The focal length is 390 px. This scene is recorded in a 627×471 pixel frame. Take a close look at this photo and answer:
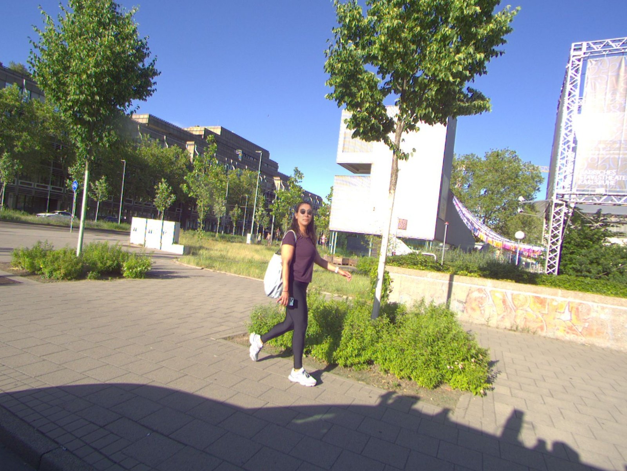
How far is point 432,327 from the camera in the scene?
216 inches

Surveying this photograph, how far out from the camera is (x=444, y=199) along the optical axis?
33.9 metres

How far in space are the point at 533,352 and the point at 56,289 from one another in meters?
8.15

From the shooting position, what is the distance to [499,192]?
7322cm

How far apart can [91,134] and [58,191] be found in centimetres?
6866

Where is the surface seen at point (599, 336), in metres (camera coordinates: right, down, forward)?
(5.29, 1.81, 7.36)

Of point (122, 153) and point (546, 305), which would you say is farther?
point (122, 153)

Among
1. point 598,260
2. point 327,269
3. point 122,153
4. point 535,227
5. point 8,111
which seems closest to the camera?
point 327,269

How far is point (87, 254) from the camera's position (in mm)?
9612

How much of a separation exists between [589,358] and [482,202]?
66.7 m

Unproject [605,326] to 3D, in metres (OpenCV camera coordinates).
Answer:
(5.37, 1.62, 7.35)

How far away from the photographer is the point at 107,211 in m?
75.2

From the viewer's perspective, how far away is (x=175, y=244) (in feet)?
61.1

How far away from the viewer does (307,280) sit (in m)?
3.85

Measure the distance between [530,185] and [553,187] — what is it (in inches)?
2423

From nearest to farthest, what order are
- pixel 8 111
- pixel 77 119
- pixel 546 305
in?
pixel 546 305
pixel 77 119
pixel 8 111

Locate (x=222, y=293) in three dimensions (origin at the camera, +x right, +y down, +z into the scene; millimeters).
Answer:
(-1931, 1179, 8101)

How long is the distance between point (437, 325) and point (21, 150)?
58.1 meters

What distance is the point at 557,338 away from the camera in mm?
7650

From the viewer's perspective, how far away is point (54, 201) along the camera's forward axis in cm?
6621

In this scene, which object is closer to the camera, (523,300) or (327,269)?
(327,269)

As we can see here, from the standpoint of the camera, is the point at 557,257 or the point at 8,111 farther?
the point at 8,111

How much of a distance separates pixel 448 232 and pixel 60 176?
63.4 meters
